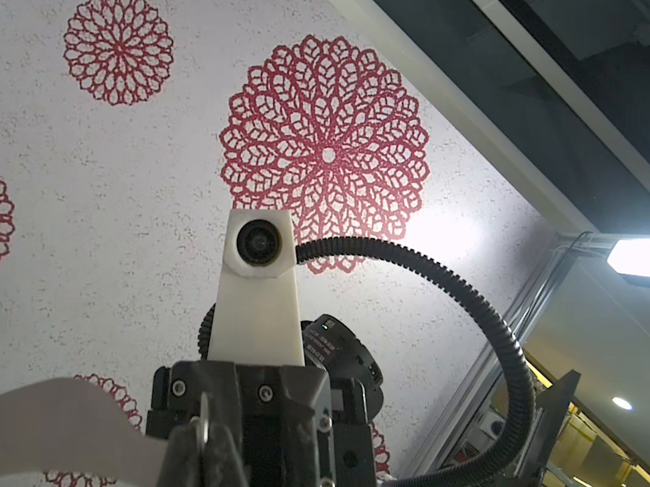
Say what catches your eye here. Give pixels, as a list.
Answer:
- keyring [30,441]

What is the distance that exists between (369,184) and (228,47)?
1.088ft

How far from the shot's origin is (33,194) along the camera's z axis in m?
0.520

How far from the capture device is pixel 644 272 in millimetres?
778

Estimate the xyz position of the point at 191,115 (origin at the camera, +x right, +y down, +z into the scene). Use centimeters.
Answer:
(-21.5, -19.5, 62.3)

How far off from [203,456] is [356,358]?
0.211 meters

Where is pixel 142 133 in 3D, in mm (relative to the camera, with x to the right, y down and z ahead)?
(-285, -163, 589)

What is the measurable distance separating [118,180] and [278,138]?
0.275m

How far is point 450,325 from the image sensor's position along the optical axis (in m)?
0.864

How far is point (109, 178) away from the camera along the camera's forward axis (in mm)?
569

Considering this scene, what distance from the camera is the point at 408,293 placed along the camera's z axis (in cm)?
82.2

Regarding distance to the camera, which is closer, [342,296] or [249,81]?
[249,81]

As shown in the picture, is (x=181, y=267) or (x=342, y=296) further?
(x=342, y=296)

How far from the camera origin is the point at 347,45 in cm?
73.8

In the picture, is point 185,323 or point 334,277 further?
point 334,277

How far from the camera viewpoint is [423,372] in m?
0.843

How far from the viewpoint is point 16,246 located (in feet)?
1.682

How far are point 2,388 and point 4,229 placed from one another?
226mm
